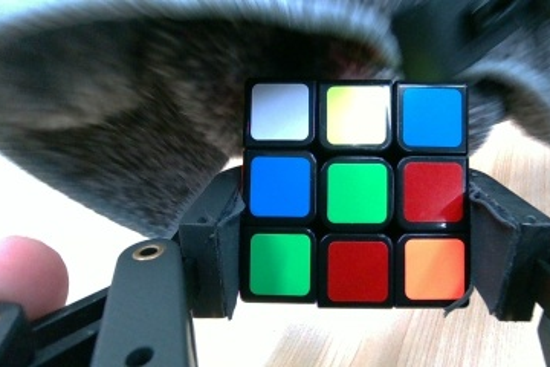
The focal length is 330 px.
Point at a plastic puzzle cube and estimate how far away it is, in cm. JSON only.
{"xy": [356, 222], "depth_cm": 8.9}
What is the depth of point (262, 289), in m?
0.090
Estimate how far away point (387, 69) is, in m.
0.090
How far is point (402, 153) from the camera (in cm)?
9.0
